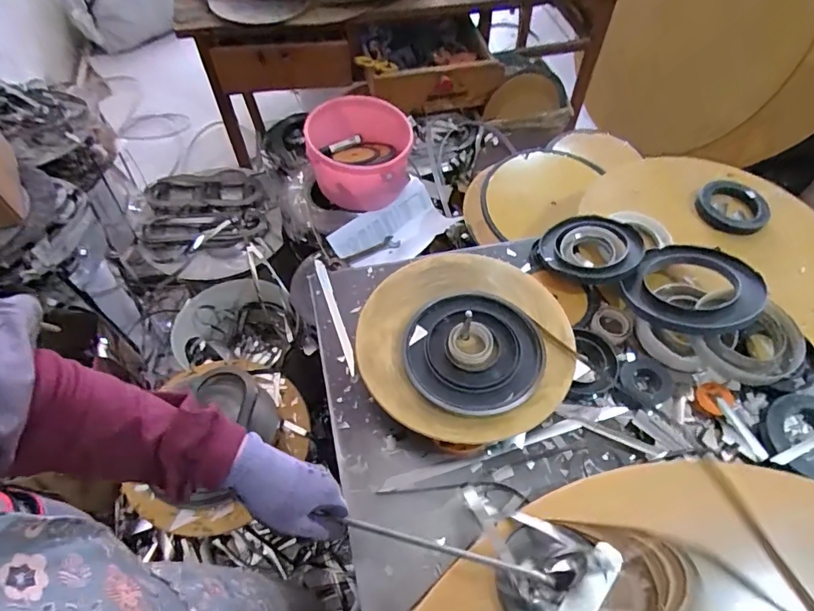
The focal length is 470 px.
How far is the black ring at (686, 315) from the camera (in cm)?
68.0
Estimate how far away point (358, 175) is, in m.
0.927
